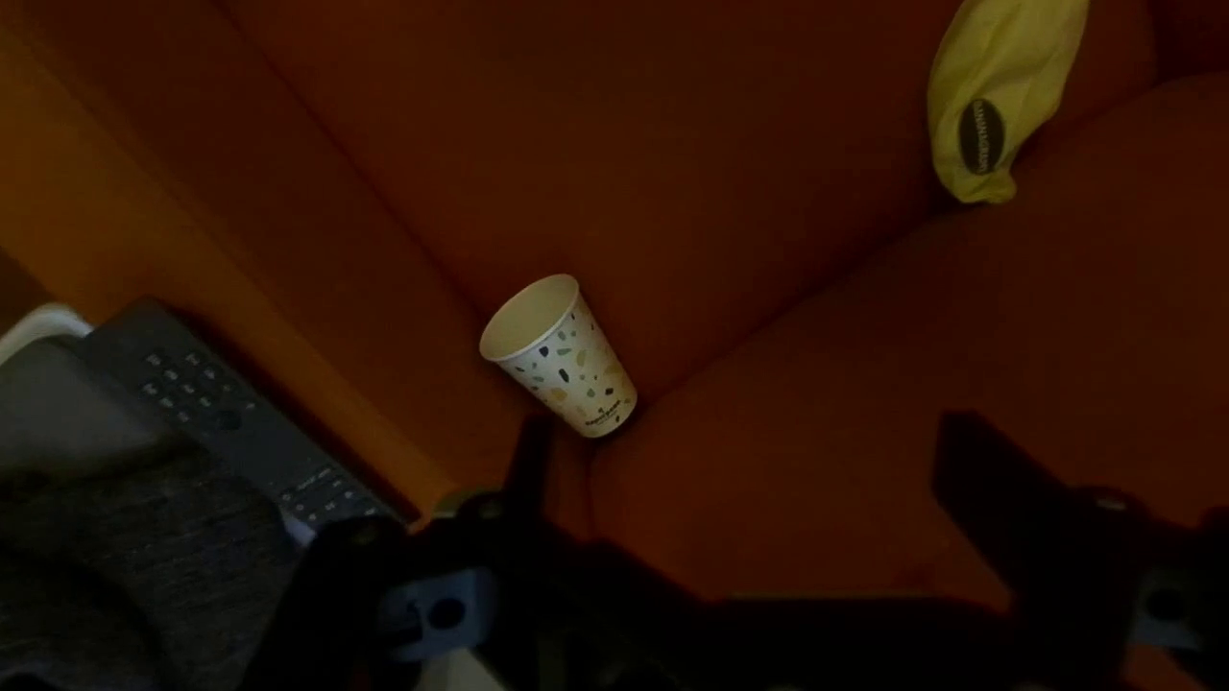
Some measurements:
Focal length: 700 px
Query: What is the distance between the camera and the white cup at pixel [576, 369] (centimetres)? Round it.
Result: approx. 51 centimetres
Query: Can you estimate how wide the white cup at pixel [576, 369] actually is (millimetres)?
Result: approx. 72 millimetres
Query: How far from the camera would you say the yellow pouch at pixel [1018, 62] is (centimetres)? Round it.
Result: approx. 48 centimetres
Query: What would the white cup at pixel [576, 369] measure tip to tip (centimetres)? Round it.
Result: approx. 13 centimetres
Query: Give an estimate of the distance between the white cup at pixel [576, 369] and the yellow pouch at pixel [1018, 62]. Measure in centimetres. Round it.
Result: approx. 37 centimetres
